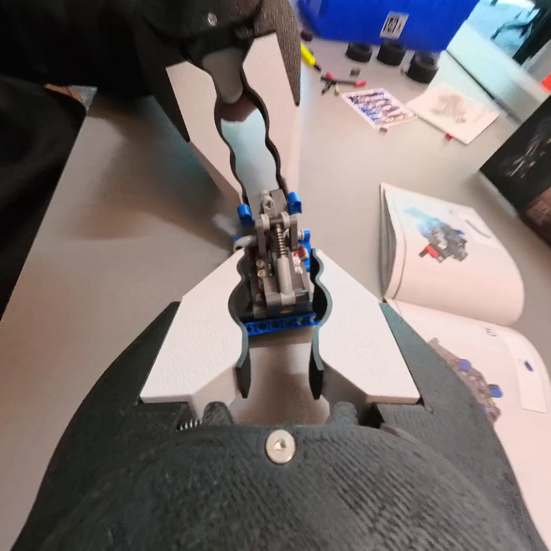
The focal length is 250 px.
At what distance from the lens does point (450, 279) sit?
19.0 centimetres

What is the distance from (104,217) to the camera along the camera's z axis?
0.20 meters

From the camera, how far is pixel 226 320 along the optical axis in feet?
0.28

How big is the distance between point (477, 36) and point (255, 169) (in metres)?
0.77

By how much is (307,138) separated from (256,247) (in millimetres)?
193

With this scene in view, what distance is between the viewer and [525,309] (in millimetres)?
209

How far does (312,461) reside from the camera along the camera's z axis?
0.157 ft

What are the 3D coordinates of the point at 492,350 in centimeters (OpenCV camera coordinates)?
(14.9, 5.1, 16.9)

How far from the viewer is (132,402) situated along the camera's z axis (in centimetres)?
6.2

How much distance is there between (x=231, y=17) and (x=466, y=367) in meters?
0.26

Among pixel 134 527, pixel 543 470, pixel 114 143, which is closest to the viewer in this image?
pixel 134 527

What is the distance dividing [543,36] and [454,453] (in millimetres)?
2858

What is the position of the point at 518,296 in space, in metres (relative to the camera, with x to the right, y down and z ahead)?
(0.189, 0.016, 0.190)

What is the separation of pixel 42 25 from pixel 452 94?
1.712ft

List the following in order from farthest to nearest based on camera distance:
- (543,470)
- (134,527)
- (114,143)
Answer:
(114,143)
(543,470)
(134,527)

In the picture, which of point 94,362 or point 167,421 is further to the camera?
point 94,362

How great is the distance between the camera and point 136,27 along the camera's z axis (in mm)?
142

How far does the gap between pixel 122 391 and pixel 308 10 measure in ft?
2.11

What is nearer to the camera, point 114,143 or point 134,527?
point 134,527

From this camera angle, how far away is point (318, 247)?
0.21 metres

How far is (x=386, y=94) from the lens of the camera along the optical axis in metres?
0.37

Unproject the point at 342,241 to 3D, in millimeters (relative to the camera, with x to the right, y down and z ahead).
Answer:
(59, -30, 217)
